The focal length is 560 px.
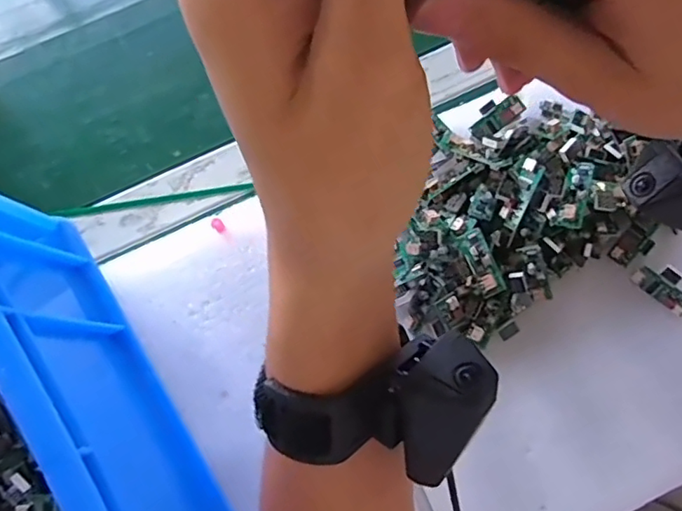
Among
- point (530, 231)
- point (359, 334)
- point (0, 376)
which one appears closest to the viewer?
point (359, 334)

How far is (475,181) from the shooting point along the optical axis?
331 mm

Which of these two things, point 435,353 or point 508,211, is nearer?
point 435,353

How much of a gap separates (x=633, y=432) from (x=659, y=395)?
0.029m

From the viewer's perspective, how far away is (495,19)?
150 millimetres

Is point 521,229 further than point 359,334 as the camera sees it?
Yes

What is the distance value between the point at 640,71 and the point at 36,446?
0.856 feet

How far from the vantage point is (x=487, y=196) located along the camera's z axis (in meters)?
0.321

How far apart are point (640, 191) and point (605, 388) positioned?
0.481 ft

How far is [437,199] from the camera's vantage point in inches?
13.35

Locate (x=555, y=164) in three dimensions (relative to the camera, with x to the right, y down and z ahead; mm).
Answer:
(126, -53, 312)

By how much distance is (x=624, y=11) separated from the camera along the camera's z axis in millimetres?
143

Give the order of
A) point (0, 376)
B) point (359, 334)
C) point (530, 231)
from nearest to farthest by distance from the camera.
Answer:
point (359, 334) < point (0, 376) < point (530, 231)

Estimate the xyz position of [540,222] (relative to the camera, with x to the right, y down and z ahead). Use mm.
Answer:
(118, -19, 315)

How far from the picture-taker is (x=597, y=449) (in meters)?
0.317

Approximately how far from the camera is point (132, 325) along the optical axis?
1.237 ft

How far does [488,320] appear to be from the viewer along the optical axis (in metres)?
0.330

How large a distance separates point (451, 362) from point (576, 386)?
17.1 cm

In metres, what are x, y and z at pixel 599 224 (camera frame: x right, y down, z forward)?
(0.157, -0.019, 0.319)

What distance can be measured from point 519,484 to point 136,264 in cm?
27.9

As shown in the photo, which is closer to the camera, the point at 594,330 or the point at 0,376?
the point at 0,376

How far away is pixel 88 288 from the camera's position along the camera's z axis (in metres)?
0.378

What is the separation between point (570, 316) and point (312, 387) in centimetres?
20.0
